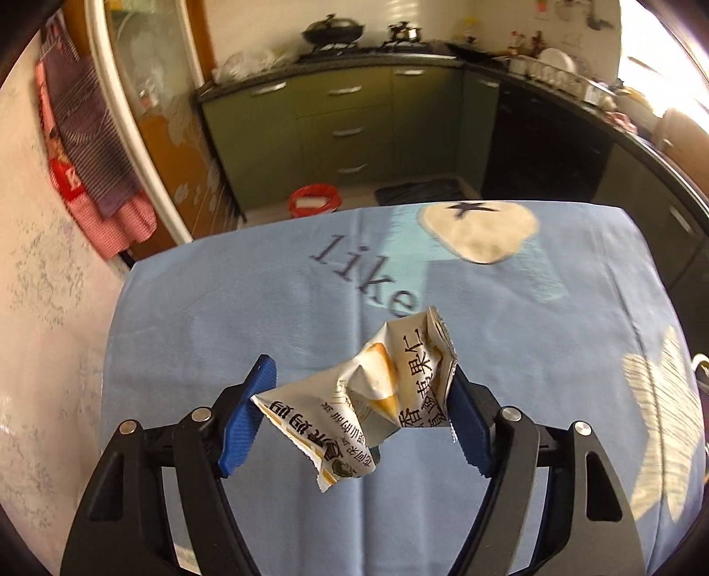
Query: Estimate the distance from the camera to the crumpled white snack wrapper at x=390, y=386.
Result: 9 centimetres
Query: Estimate the distance from the camera to the blue tablecloth at x=222, y=310.
Result: 19 centimetres
Query: Estimate the distance from the camera to the surface at x=272, y=118.
Result: 102 centimetres
Query: Estimate the distance from the camera to the red bucket at x=315, y=200.
Result: 121 centimetres
Query: Estimate the distance from the camera to the surface at x=472, y=302.
Result: 18 centimetres
